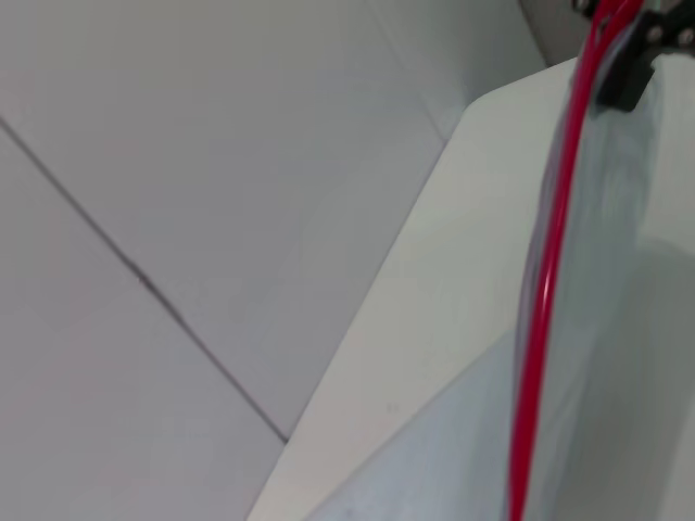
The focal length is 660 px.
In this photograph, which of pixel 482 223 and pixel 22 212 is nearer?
pixel 22 212

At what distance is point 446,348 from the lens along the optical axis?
0.425 meters

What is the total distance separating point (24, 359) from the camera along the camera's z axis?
31.2 centimetres

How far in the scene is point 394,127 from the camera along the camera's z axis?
0.620 metres

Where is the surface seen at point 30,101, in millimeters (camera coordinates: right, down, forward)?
(-157, -82, 339)

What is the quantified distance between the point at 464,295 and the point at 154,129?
0.757 feet

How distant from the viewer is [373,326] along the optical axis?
1.639 ft

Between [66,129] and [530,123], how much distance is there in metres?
0.421

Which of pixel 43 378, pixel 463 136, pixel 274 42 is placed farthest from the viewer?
pixel 463 136

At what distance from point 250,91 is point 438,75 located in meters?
0.296

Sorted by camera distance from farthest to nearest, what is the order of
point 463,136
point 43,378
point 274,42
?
point 463,136
point 274,42
point 43,378

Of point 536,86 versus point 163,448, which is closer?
point 163,448

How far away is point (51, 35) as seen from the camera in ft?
1.164

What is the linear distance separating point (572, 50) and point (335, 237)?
58.4 cm

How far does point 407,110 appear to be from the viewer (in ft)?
2.112

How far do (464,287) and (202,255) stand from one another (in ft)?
0.603

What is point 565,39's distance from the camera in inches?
35.91

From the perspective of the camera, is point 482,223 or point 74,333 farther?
point 482,223

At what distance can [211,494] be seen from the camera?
38.5 cm

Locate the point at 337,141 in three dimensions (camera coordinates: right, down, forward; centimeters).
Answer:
(-0.3, -10.0, 54.5)

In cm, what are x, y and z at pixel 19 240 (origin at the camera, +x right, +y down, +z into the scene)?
(-15.4, -1.1, 32.0)

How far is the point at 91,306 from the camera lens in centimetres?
34.3

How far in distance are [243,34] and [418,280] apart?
0.733 ft
